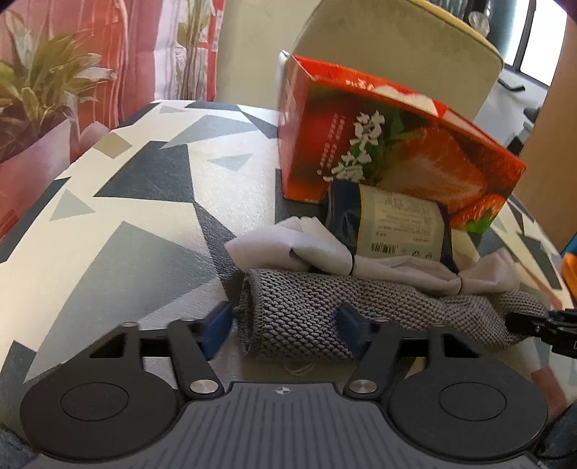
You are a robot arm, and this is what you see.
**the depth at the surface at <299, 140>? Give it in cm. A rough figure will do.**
23 cm or so.

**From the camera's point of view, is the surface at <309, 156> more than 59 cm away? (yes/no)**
No.

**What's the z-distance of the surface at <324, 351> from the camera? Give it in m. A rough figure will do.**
The depth is 0.14 m.

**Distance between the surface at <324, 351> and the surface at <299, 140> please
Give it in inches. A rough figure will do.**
That's roughly 7 in.

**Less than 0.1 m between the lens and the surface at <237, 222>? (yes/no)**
No.

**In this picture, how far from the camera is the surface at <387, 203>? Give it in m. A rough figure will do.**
Roughly 0.22 m.

